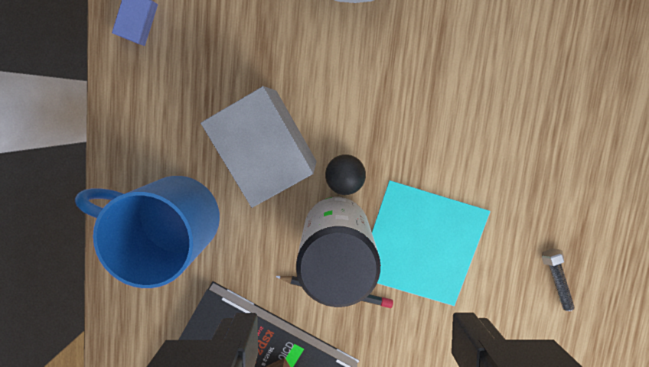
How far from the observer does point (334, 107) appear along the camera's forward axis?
1.425ft

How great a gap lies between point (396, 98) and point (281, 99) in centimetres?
11.3

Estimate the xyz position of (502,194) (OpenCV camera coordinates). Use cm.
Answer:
(18.2, 1.1, 44.7)

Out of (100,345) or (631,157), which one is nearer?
(631,157)

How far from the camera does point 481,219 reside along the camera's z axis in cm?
44.7

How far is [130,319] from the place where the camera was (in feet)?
1.561

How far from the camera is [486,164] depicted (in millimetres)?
442

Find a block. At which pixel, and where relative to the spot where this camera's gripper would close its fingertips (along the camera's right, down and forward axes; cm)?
[260,145], offset (-6.2, -7.9, 21.2)

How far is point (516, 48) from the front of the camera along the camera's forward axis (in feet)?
1.386

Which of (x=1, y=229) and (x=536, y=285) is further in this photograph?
(x=1, y=229)

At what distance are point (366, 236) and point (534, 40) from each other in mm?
261

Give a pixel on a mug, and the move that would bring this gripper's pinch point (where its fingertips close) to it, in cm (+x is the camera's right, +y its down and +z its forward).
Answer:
(151, 228), offset (-18.9, -0.1, 31.3)

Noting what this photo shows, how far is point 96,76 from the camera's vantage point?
1.419 feet

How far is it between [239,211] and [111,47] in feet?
0.669

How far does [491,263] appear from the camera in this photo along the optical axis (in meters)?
0.459

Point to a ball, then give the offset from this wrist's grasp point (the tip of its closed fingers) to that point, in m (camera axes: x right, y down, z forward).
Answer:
(345, 174), offset (0.010, -0.057, 0.264)

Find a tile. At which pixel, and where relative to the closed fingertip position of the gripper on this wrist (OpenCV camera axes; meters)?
(426, 241), offset (0.096, 0.012, 0.311)

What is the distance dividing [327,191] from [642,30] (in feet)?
1.116

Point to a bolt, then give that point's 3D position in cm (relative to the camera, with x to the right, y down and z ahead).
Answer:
(559, 277), at (23.9, 9.6, 44.6)

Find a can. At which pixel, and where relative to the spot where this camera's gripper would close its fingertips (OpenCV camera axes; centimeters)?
[337, 254], offset (0.0, 0.5, 19.1)

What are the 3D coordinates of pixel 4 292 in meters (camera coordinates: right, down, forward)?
(-0.512, 0.175, 0.700)

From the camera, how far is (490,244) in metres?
0.456
